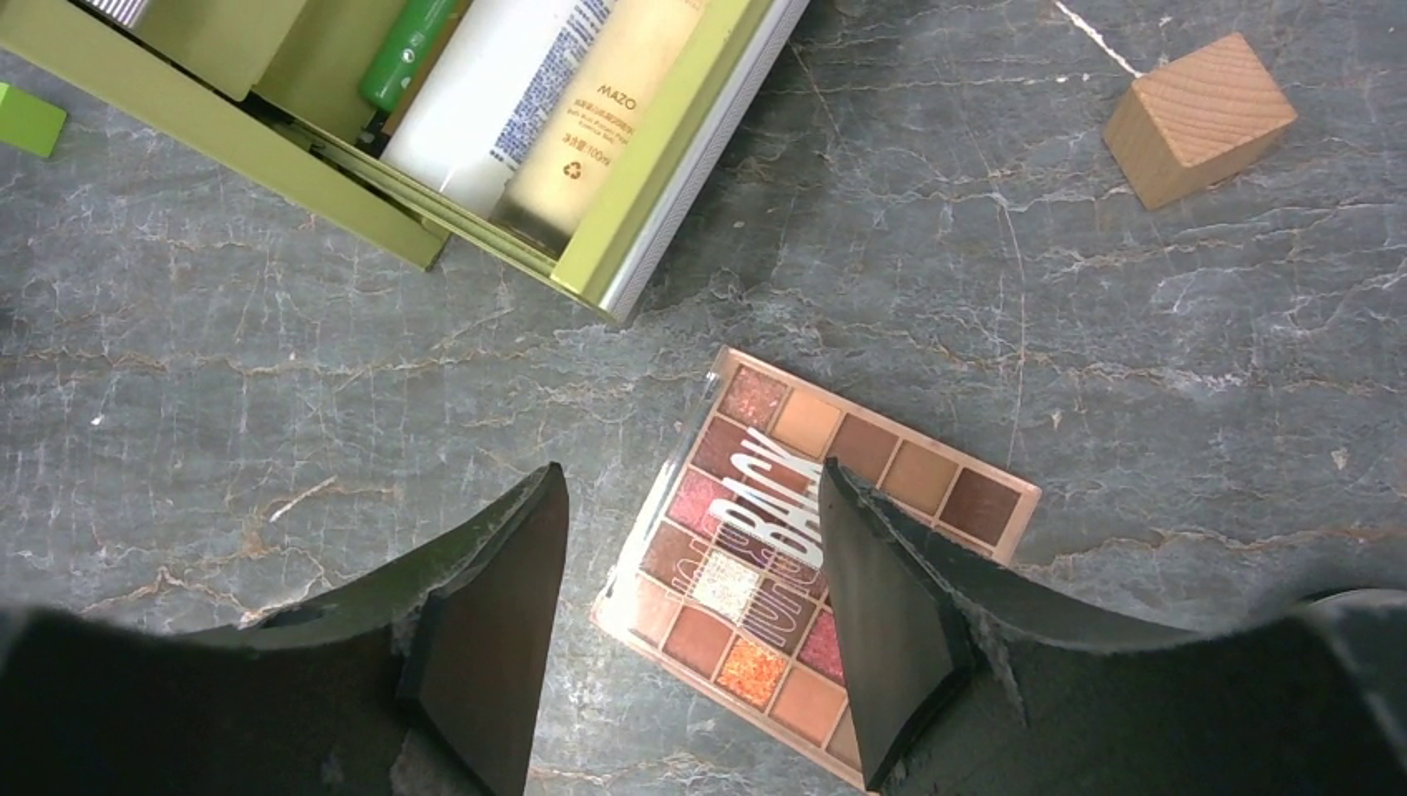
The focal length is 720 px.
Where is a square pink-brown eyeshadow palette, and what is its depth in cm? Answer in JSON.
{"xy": [715, 597], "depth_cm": 22.8}
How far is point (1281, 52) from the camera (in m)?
0.217
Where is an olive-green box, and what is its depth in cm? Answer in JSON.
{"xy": [231, 70], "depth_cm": 20.0}
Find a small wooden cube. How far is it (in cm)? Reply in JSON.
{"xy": [1203, 115], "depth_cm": 19.2}
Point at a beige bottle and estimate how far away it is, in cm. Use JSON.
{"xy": [588, 131], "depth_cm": 21.0}
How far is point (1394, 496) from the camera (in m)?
0.192
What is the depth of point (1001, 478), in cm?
21.1
